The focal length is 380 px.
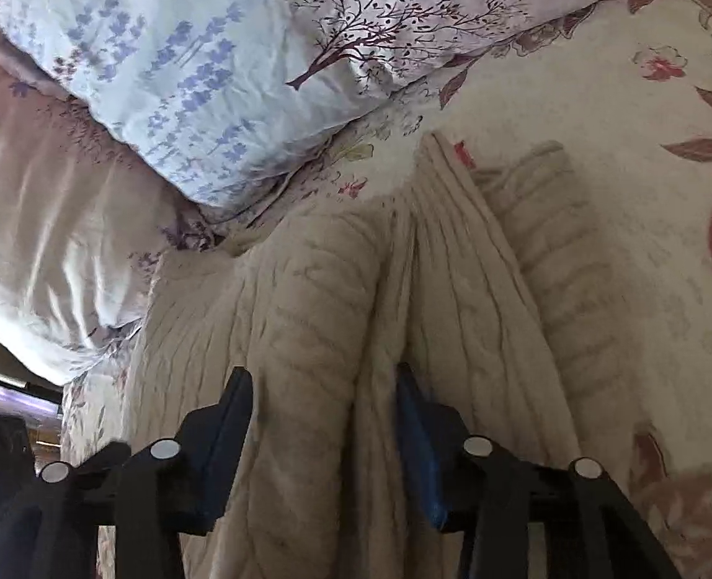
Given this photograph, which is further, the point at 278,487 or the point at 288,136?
the point at 288,136

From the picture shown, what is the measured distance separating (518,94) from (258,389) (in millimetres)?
173

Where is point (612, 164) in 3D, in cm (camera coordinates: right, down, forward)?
(10.3, -4.8, 12.1)

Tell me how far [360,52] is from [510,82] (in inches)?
3.05

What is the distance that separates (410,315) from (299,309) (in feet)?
0.116

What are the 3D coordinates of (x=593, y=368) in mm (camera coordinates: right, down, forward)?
(72, 24, 98)

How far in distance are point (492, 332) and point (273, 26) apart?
16.2 centimetres

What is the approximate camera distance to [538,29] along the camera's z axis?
0.153 metres

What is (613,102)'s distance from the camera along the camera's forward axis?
124 millimetres

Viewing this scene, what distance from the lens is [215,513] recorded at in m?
0.068

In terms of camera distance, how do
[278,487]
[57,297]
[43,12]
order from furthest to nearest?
[57,297] → [43,12] → [278,487]

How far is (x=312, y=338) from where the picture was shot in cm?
11.2

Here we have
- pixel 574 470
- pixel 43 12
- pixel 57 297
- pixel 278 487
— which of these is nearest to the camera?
pixel 574 470

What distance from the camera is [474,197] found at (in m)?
0.126

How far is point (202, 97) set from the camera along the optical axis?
0.183m

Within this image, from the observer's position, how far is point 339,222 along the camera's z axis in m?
0.133

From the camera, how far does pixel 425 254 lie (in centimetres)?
12.9

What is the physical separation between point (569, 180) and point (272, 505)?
0.137m

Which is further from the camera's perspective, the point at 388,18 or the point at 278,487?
the point at 388,18

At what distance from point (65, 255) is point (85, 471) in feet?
0.966

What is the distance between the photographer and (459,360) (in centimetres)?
10.8

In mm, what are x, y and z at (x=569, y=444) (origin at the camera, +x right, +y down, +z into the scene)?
(58, 41, 85)
